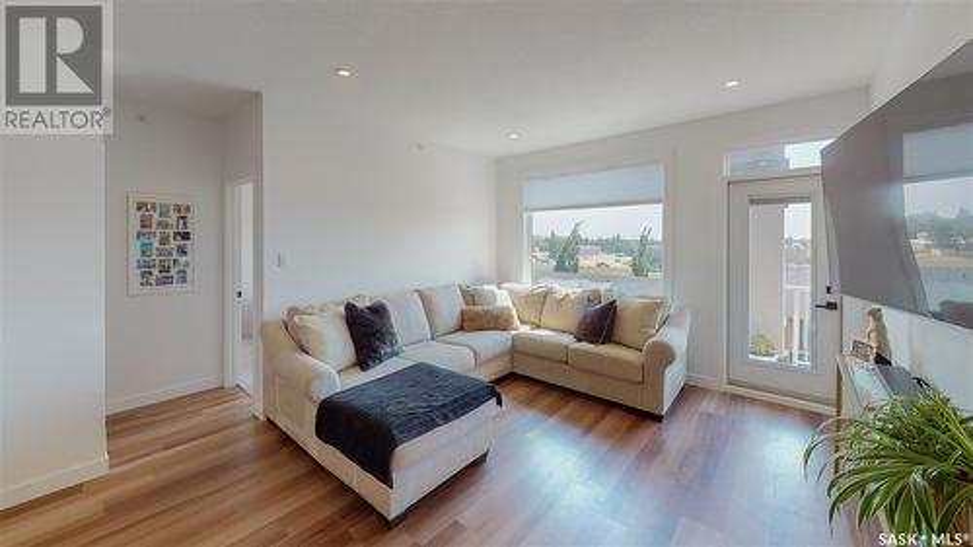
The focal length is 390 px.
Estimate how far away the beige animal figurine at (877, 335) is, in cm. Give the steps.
Endpoints: (872, 306), (886, 364)
Actual span ≈ 31.6 cm
Span in pixels = √((886 - 872)² + (364 - 306)²) = 60 px
Depth = focal length × actual span / span in pixels = 390 × 31.6 / 60 = 205.4 cm
